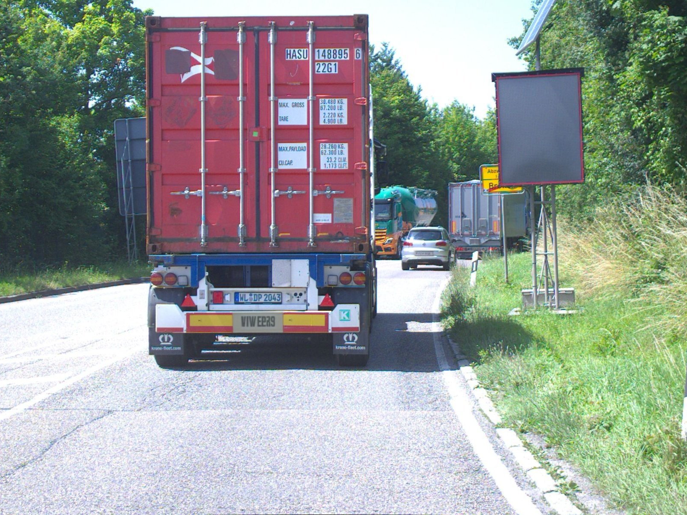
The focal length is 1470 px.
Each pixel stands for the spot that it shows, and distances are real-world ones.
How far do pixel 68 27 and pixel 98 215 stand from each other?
26.4 feet

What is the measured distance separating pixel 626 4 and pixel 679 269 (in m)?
6.36

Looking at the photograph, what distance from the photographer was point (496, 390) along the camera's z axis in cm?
1383

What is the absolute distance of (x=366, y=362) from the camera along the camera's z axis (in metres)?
15.5

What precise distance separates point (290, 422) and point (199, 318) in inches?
154

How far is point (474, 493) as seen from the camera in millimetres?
8580

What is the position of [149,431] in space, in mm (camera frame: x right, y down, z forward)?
(-1472, 1314, 11142)

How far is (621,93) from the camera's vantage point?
26723 mm

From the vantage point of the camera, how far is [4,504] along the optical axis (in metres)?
8.07

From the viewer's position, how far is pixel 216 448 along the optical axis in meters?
10.4

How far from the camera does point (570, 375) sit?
13.4 metres

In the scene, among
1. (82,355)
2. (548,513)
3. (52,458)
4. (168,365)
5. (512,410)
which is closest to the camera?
(548,513)

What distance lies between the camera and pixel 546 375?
47.2ft

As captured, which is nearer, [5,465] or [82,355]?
[5,465]

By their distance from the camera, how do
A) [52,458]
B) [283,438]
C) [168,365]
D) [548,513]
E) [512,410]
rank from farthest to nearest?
[168,365] → [512,410] → [283,438] → [52,458] → [548,513]

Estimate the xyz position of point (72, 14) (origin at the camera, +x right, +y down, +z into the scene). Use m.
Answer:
(-10.96, -9.76, 59.25)

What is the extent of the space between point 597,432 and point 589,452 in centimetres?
69

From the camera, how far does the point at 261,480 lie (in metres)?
8.85

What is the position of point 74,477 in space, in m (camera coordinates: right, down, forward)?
(-1.66, 1.35, 9.05)

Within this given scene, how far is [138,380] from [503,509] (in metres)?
7.44

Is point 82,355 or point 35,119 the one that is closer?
point 82,355

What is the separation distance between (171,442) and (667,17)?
1601 cm

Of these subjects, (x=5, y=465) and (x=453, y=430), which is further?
(x=453, y=430)
